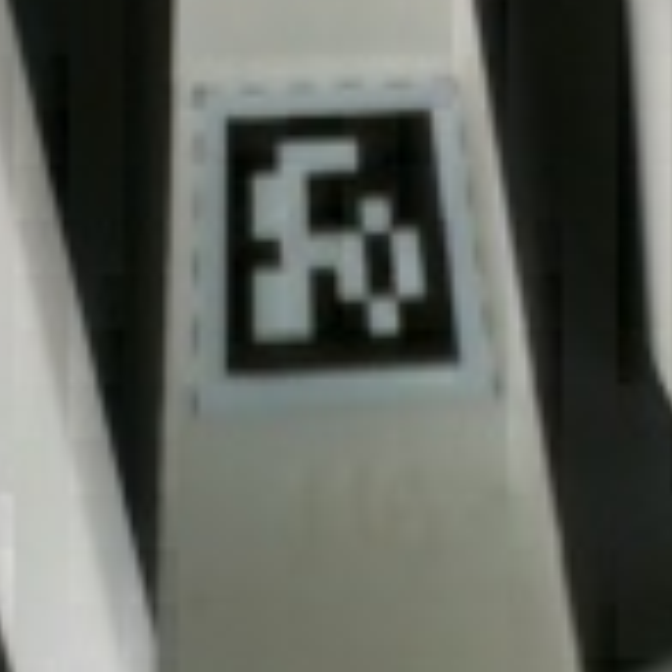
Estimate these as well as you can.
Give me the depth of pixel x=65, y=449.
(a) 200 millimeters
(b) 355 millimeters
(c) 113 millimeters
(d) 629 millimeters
a

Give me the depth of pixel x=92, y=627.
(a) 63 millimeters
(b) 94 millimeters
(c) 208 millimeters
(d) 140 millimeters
c

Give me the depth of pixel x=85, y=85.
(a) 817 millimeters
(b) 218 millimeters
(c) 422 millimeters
b

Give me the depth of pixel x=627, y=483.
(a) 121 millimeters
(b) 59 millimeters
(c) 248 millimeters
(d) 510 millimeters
c

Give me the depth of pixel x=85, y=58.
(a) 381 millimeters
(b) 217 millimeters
b

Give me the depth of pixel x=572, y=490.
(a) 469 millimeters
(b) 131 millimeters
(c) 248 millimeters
c

